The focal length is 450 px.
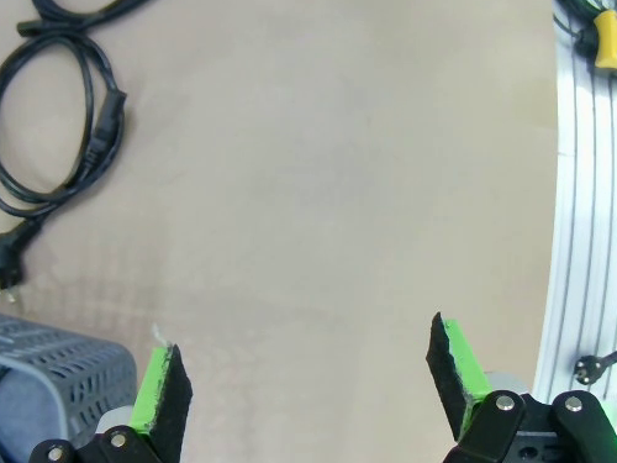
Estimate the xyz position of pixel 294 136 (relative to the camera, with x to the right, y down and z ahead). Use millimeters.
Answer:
(-11, -70, 325)

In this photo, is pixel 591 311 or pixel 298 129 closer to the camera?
pixel 298 129

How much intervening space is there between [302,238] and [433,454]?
0.645ft

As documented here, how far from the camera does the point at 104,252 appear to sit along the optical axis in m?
0.321

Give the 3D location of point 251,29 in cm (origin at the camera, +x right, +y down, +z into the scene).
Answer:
(-4.6, -16.1, 33.0)

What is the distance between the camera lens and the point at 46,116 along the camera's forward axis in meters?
0.328

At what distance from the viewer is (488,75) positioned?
0.327 m

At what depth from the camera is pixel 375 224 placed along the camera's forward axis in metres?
0.320

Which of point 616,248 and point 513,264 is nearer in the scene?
point 513,264

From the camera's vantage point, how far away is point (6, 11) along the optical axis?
33.5 cm

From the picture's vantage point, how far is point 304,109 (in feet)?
1.068

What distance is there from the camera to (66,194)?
307 millimetres

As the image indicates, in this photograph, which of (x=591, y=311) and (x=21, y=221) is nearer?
(x=21, y=221)

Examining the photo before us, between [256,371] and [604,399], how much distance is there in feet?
1.454

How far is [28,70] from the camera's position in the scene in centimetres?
33.0

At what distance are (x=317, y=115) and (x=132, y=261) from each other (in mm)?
177

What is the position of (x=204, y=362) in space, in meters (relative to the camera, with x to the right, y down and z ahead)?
(-0.077, 0.096, 0.316)

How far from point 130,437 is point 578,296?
1.707 feet

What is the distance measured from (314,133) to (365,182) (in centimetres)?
5.2

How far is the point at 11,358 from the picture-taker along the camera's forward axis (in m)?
0.195

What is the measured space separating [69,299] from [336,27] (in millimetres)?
302
